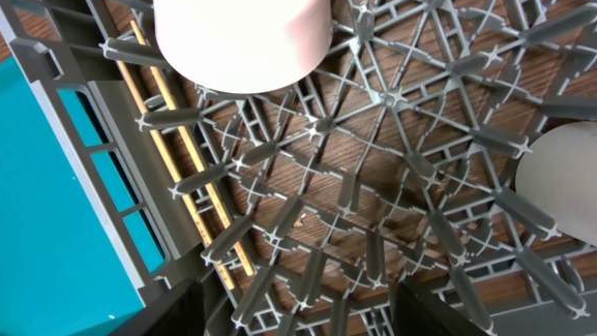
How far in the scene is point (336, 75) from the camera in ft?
0.883

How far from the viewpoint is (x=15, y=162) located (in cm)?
36.3

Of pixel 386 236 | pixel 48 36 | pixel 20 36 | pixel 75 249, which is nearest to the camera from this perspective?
pixel 20 36

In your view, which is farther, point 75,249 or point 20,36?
point 75,249

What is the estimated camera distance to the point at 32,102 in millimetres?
344

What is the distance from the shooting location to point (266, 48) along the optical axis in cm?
18.0

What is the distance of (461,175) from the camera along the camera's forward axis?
0.848 ft

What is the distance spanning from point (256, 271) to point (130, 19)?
0.258 meters

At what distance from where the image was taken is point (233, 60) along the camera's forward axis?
7.25 inches

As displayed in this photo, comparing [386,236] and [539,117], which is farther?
[386,236]

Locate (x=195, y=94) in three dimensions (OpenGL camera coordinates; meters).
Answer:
(-0.093, 0.066, -0.304)

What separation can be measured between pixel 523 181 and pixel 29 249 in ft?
1.638

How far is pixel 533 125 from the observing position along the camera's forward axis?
0.255 m

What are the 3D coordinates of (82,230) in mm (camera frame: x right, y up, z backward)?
(-236, -68, -363)

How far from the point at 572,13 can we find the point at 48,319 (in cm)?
58.1

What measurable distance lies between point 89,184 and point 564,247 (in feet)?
1.176

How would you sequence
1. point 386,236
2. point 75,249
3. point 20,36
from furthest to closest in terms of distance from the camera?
point 75,249 > point 386,236 > point 20,36

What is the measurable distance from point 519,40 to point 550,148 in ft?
0.265

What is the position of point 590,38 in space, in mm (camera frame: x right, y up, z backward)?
(196, 87, -225)

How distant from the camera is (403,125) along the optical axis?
270 millimetres

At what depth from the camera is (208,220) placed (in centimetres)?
31.8

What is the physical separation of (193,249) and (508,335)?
268mm

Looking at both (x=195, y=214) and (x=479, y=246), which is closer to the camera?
(x=479, y=246)
